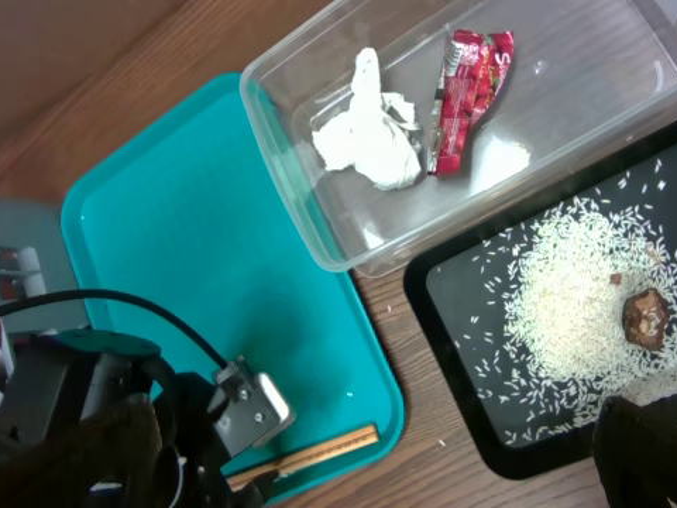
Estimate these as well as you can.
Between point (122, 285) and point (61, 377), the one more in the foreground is point (61, 377).
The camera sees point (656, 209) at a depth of 13 in.
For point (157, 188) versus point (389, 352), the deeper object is point (157, 188).
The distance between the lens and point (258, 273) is 19 in.
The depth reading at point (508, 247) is 15 in.
